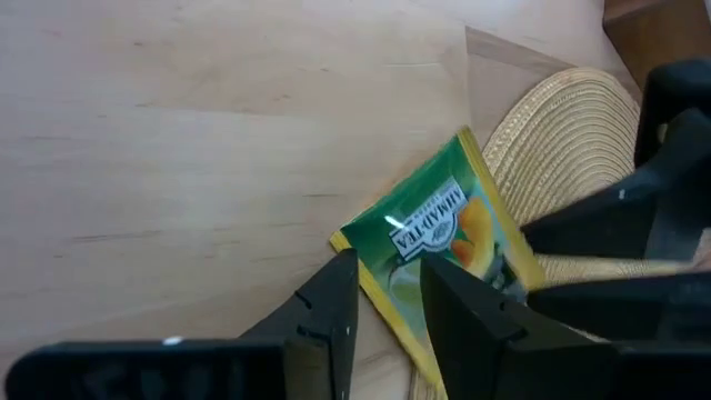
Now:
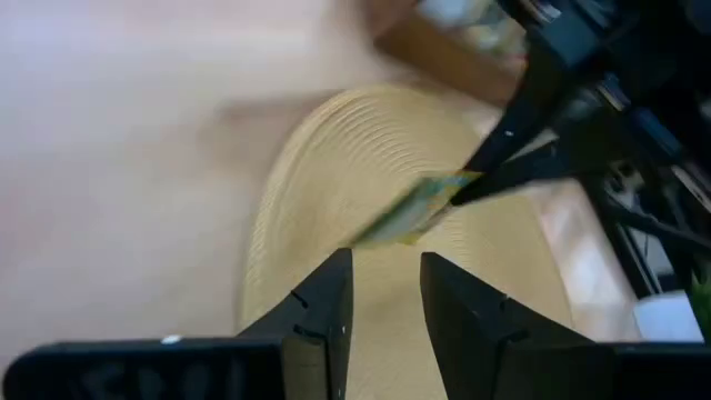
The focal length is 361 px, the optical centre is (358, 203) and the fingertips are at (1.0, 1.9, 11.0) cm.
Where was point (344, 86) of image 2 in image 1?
[576, 61]
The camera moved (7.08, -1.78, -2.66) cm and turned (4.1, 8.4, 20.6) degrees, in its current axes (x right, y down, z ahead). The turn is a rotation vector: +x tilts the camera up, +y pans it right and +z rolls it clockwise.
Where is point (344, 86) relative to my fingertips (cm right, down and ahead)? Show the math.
In image 1: (576, 61)
Lens distortion: small
Corrected for the turn = (576, 61) rotated by (-4.1, -8.4, -20.6) degrees = (453, 45)
Disparity in x = 453 − 344 = 109 px
Pixels from centre = 453 − 358 = 95 px
Depth = (focal length × move right − pixels from centre × move ahead) / disparity = (361 × 7.08 − 95 × (-2.66)) / 109 = (2555.88 − (-252.7)) / 109 = 2808.58 / 109 = 25.8 cm
Right of the camera = (x − centre x) × depth / focal length = (344 − 358) × 25.8 / 361 = -1.0 cm
Down from the camera = (y − centre y) × depth / focal length = (86 − 203) × 25.8 / 361 = -8.4 cm
Offset = (right, down, depth) − fingertips = (-1.0, -8.4, 25.8) − (1.0, 1.9, 11.0) = (-2.0, -10.3, 14.8) cm
Would closing now pinch that exact spot? no
